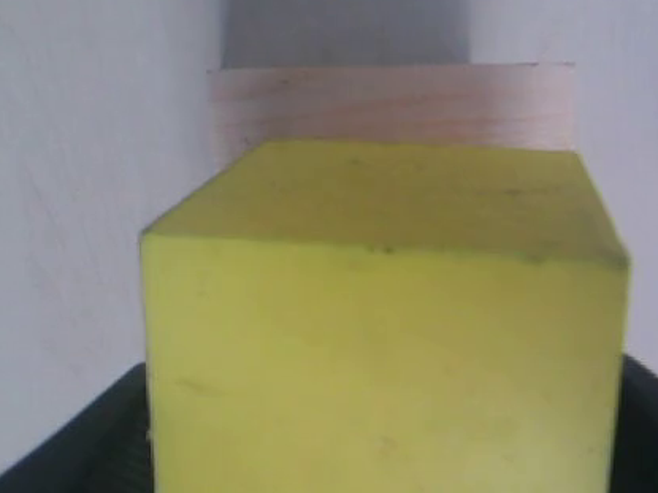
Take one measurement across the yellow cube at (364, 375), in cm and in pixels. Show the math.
Physical span: about 5.8 cm
Edge pixels: (149, 375), (619, 375)
Span in the image = 619 - 149 = 470 px
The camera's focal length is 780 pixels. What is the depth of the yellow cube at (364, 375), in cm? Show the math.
Depth = focal length * physical span / span in the image = 780 * 5.8 / 470 = 9.6 cm
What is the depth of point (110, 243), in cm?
24.0
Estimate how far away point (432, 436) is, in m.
0.097
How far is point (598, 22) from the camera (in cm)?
25.5
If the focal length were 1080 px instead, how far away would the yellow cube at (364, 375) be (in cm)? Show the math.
Depth = focal length * physical span / span in the image = 1080 * 5.8 / 470 = 13.3 cm
